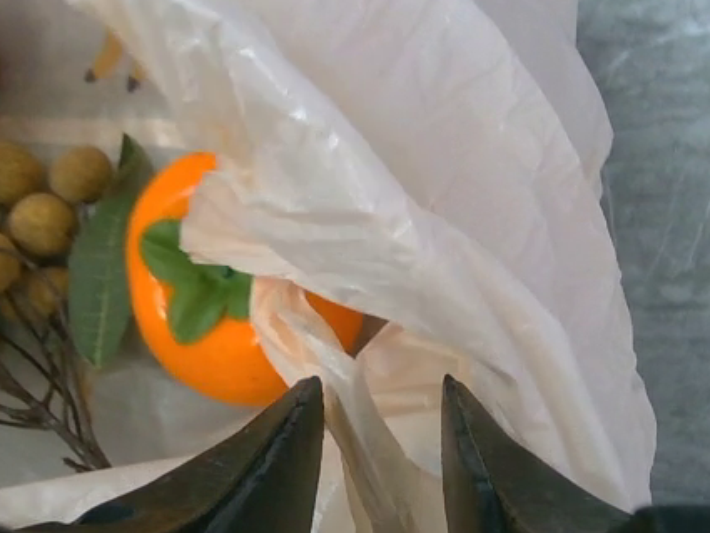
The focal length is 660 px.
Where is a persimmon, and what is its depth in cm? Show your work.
Position in the image: (191, 306)
Opposite edges: (155, 175), (226, 402)
Span in the image = √((226 - 155)² + (402 - 175)²) = 238 px
Physical span ≈ 7.8 cm
Distance from the camera = focal length · physical span / span in the image = 660 · 7.8 / 238 = 21.6 cm
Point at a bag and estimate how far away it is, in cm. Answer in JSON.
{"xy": [380, 76], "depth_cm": 16.7}
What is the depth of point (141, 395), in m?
0.275
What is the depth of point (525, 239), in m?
0.171
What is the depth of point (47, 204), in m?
0.253
